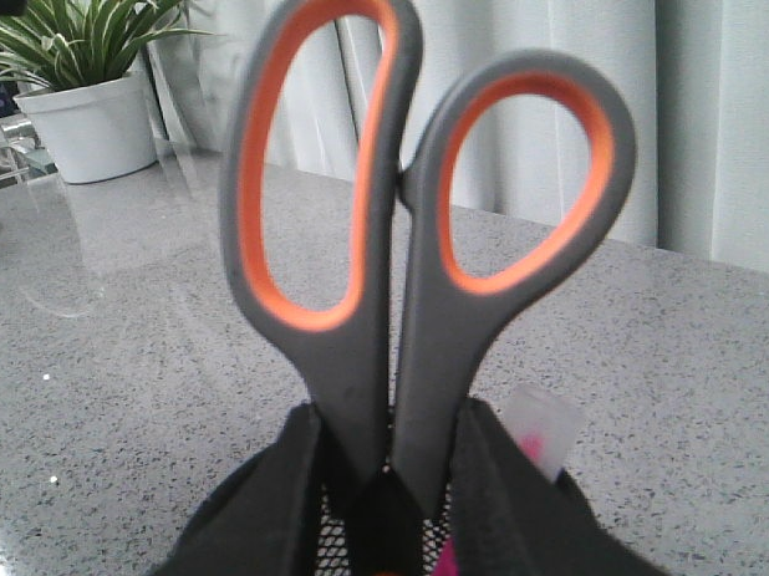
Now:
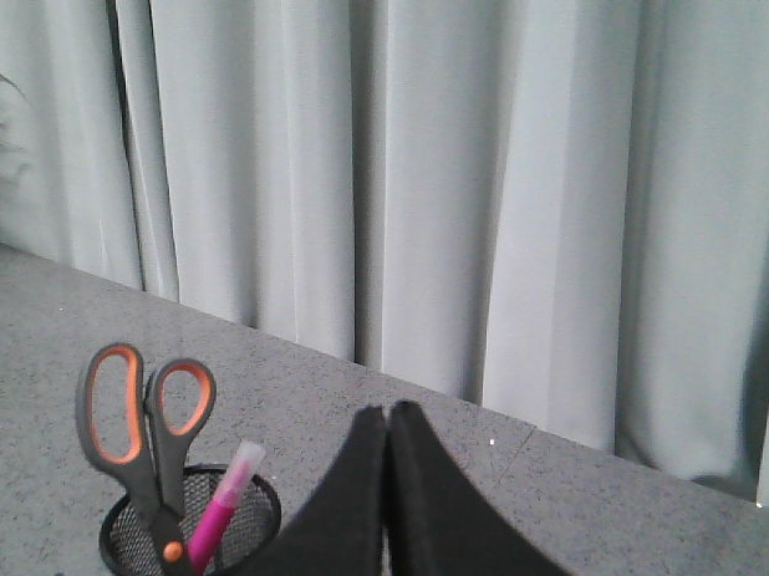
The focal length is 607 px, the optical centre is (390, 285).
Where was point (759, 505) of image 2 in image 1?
out of view
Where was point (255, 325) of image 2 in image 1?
[502, 214]
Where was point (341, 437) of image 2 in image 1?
[660, 360]
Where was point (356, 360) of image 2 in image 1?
[660, 244]
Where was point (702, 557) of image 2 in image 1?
out of view
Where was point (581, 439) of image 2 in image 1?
out of view
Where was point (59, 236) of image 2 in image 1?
[279, 137]
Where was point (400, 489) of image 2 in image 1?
on the gripper
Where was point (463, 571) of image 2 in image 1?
on the gripper
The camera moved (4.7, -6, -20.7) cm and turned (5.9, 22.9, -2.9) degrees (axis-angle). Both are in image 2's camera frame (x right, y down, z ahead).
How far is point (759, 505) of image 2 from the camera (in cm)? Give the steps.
Same point in image 1: out of view, so can't triangulate
Estimated depth: about 50.3 cm
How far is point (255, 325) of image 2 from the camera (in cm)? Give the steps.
Same point in image 1: (502, 214)
Lens distortion: small
With the camera's turn undone = (502, 214) rotated by (-5.9, -22.9, 2.9) degrees = (258, 277)
Parallax in y = 277 - 325 = -48 px
Pixels from centre = 277 - 285 = -8 px
Depth = (focal length * move down - pixels from centre * move ahead) / parallax = (607 * (-6) - (-8) * (-20.7)) / (-48) = (-3642 - 165.6) / (-48) = -3807.6 / (-48) = 79.3 cm
